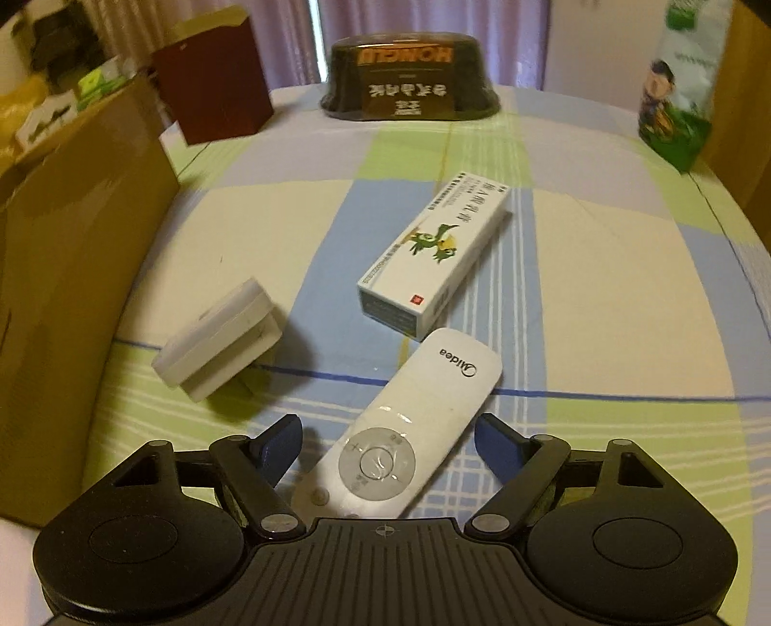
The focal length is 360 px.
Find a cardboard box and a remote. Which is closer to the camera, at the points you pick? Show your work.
Cardboard box: pixel (413, 279), depth ≈ 18.0 cm
Remote: pixel (389, 453), depth ≈ 14.5 cm
Depths: 14.5 < 18.0
Answer: remote
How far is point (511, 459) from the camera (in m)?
0.10
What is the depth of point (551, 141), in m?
0.31
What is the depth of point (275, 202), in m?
0.27
